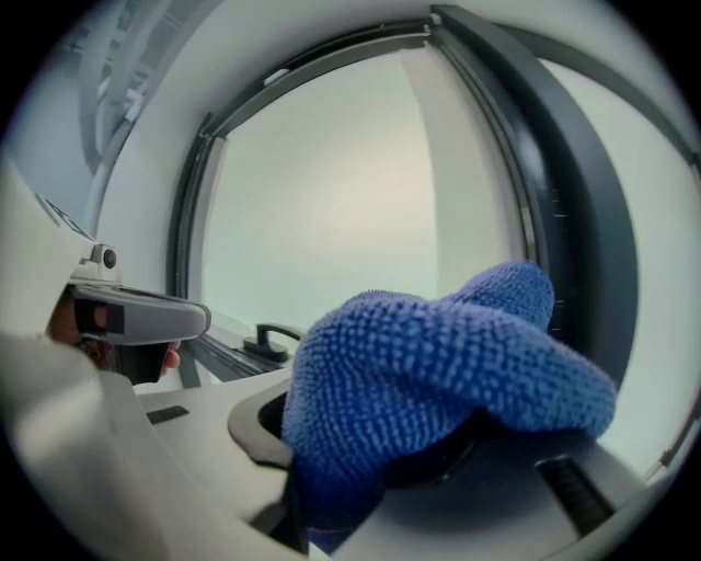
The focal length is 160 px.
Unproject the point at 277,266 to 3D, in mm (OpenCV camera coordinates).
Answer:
(-153, -29, 321)

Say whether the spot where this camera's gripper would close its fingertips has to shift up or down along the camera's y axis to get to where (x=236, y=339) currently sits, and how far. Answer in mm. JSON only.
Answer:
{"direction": "down", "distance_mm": 84}

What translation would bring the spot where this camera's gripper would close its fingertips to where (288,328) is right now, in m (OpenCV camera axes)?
(-0.099, 0.026, 0.154)

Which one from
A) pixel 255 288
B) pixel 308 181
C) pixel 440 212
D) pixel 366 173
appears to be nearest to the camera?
pixel 440 212

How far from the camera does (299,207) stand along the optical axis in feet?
0.988

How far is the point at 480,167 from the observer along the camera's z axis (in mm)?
180

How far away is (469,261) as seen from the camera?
0.194 meters

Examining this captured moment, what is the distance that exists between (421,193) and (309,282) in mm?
233

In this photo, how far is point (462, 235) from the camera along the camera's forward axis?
0.197m

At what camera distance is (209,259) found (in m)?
0.437

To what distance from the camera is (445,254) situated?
0.207 m

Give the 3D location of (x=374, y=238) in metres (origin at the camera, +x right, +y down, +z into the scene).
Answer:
(0.032, -0.065, 0.247)

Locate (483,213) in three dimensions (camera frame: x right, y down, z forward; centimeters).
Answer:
(17.9, -9.3, 18.4)

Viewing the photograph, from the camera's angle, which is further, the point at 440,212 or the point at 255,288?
the point at 255,288

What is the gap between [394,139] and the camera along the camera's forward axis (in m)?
0.230

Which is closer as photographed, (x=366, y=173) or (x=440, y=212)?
(x=440, y=212)

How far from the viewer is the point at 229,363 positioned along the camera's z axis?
27.4cm

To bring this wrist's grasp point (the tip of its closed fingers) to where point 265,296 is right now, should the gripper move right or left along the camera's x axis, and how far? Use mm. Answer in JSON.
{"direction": "left", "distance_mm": 180}

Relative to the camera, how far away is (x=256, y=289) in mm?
344

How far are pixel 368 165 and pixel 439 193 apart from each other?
0.416ft

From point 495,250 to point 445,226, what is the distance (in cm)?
7.6

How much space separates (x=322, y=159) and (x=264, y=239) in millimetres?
208

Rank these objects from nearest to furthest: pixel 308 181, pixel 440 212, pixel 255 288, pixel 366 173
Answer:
pixel 440 212 → pixel 366 173 → pixel 308 181 → pixel 255 288

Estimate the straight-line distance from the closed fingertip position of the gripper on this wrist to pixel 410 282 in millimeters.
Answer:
158

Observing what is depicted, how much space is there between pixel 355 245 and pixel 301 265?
0.357ft

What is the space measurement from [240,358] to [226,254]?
294 millimetres

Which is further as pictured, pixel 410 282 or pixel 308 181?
pixel 308 181
